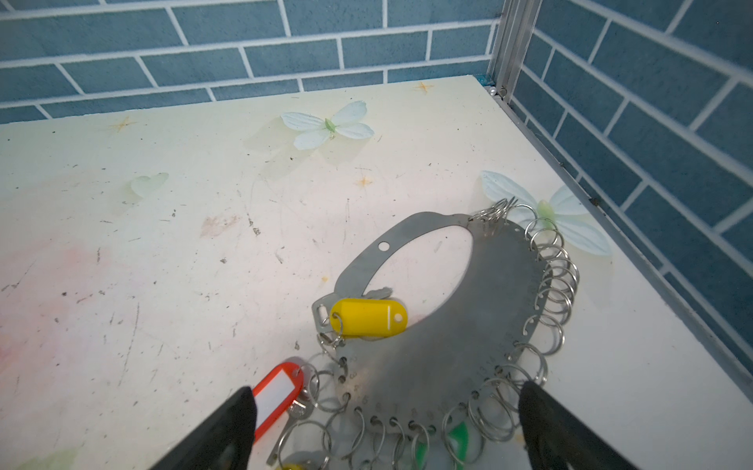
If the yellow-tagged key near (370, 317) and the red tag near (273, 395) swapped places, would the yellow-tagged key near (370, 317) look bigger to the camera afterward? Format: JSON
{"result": "yes"}
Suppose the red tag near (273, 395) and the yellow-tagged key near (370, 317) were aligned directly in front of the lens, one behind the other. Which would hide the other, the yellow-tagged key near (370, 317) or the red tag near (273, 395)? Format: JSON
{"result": "the red tag"}
